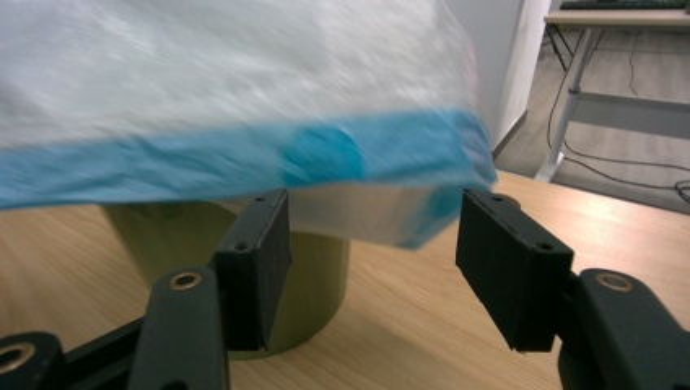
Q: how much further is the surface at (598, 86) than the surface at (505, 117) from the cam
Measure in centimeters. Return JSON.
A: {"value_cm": 102.9}
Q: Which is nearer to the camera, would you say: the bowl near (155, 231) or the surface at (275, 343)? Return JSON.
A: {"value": "bowl near (155, 231)"}
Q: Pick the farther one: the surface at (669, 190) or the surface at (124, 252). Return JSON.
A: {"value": "surface at (669, 190)"}
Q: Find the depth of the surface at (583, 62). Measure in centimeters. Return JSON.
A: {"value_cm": 149.8}
